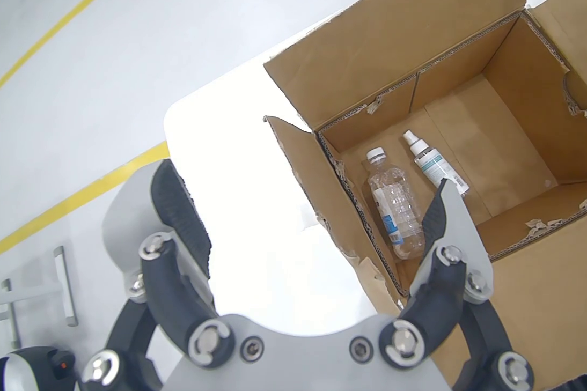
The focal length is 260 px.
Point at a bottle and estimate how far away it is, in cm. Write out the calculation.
Location: (391, 190)
Edges: (375, 148), (416, 257)
Size in pixels = sqrt((416 - 375)^2 + (257 - 148)^2) = 116 px
True size ≈ 18.4 cm
Distance = focal length * true size / size in pixels = 260 * 18.4 / 116 = 41.2 cm
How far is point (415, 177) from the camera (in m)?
0.451
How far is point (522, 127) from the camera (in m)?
0.417
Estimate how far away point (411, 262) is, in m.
0.395
